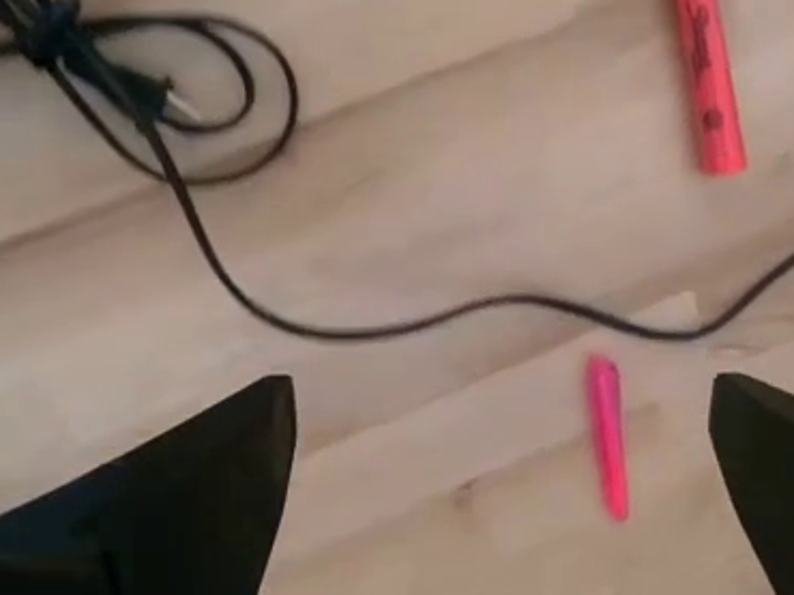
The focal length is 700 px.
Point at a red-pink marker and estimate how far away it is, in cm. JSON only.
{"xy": [606, 387], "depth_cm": 33.7}
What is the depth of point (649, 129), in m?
0.323
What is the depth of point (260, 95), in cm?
29.4
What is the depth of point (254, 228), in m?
0.304
